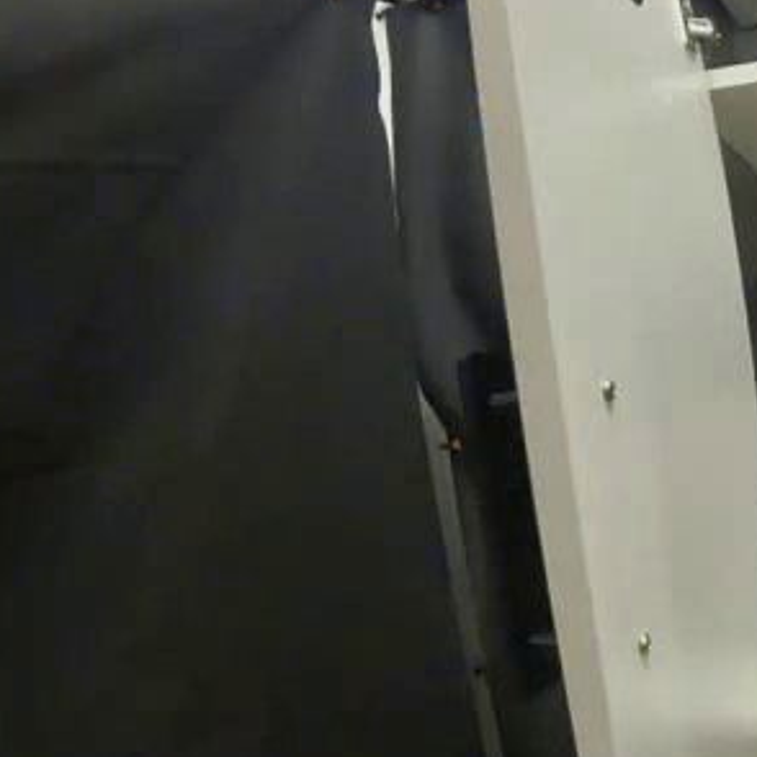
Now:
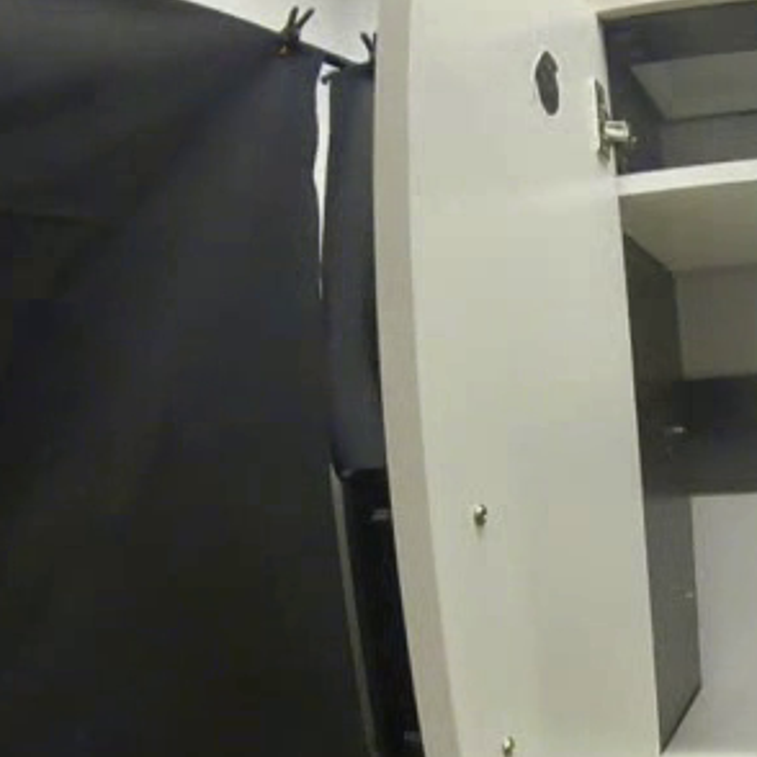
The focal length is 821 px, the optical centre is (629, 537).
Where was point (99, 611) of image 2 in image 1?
[194, 552]
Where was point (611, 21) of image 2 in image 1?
out of view
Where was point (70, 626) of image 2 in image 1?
[166, 569]
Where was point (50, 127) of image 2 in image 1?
[101, 80]
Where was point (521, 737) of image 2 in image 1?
[656, 634]
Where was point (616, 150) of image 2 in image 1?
[702, 46]
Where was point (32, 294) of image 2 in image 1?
[101, 243]
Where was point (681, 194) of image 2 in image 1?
out of view
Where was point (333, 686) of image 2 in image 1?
[435, 614]
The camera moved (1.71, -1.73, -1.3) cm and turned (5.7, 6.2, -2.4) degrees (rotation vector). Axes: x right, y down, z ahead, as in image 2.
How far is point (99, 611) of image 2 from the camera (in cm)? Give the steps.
In image 1: (194, 552)
Lens distortion: too large to triangulate
Depth by eye ≈ 79.3 cm
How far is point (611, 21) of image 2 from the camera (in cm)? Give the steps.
In image 1: out of view, so can't triangulate
Depth by eye ≈ 45.7 cm
